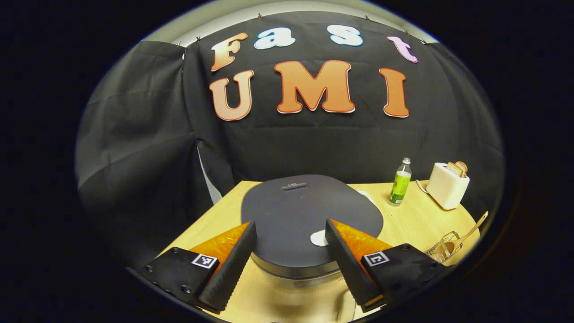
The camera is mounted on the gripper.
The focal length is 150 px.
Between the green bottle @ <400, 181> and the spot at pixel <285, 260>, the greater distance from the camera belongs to the green bottle @ <400, 181>.
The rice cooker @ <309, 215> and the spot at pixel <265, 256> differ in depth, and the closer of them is the spot at pixel <265, 256>.
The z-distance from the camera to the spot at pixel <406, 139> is 0.536 meters.
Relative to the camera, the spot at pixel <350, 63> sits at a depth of 0.469 meters.
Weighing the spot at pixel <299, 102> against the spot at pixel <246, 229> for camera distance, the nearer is the spot at pixel <246, 229>.
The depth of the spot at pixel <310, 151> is 0.695 meters.
